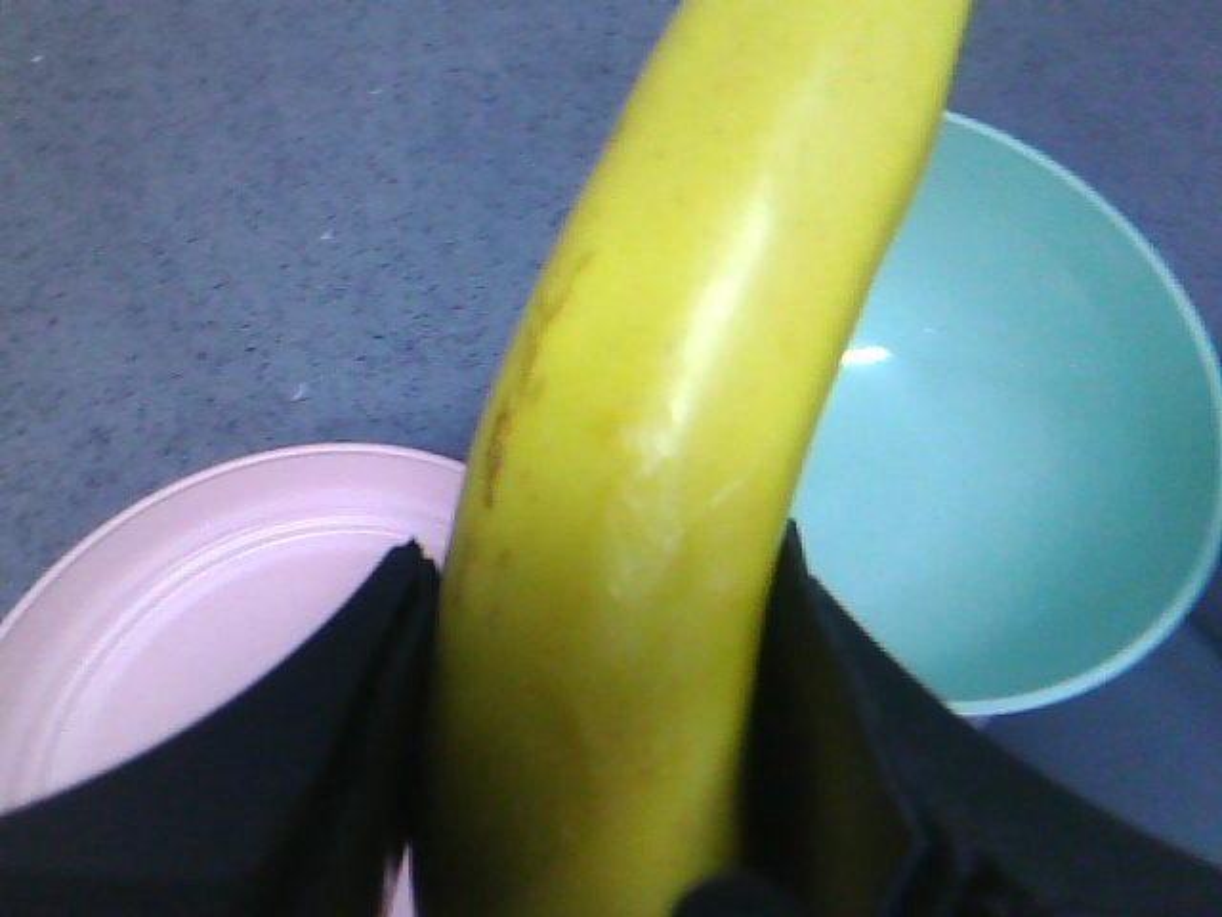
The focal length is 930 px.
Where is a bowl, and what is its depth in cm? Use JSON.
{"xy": [1007, 505], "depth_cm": 32.4}
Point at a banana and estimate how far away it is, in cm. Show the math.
Location: (655, 402)
Endpoints: (489, 400), (795, 484)
Apparent size = sqrt((795 - 489)^2 + (484 - 400)^2) = 317 px
Actual size: about 3.5 cm
Distance = focal length * actual size / apparent size = 930 * 3.5 / 317 = 10.3 cm
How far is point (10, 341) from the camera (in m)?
0.331
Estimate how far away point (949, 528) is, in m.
0.331
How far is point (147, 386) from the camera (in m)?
0.331
